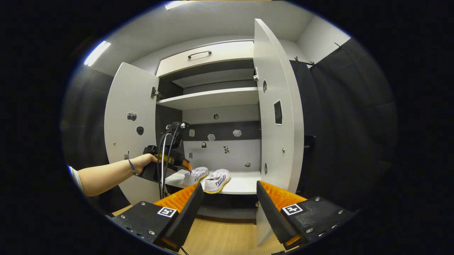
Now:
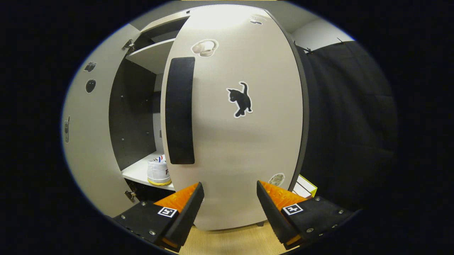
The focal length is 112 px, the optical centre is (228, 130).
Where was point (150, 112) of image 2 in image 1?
[181, 141]
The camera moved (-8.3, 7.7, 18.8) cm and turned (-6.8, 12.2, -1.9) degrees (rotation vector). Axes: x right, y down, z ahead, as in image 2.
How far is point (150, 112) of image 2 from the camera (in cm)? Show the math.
Same point in image 1: (181, 141)
Lens distortion: too large to triangulate
Depth ≈ 42.6 cm
